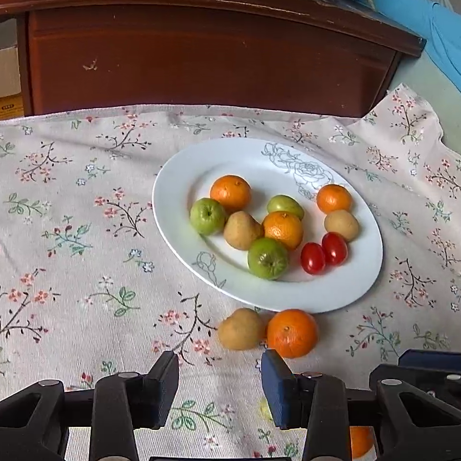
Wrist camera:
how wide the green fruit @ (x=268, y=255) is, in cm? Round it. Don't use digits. three centimetres
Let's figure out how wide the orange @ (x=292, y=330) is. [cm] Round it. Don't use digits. three centimetres
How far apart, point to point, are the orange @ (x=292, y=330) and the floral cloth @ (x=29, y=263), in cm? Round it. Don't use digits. nineteen centimetres
